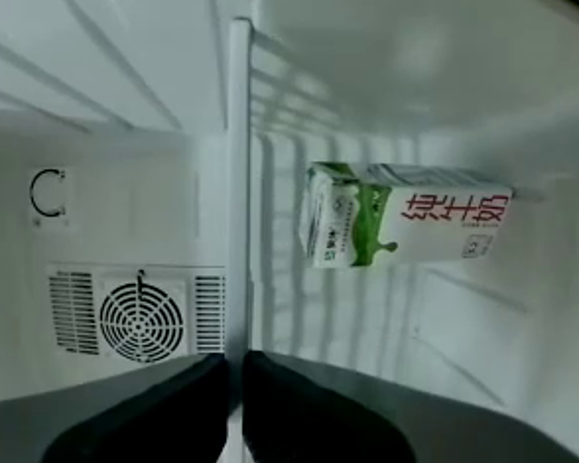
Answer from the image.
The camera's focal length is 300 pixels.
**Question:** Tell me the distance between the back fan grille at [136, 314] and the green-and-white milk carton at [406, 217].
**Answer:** Approx. 231 mm.

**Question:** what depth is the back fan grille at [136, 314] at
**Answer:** Approx. 241 mm.

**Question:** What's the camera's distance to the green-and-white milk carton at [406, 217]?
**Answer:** Approx. 153 mm.

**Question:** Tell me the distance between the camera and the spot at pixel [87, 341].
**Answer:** Approx. 247 mm.

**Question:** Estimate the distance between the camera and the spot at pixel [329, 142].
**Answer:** Approx. 243 mm.

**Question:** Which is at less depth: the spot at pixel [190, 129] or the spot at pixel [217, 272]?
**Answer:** The spot at pixel [190, 129].

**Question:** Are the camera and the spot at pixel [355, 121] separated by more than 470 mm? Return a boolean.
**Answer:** False

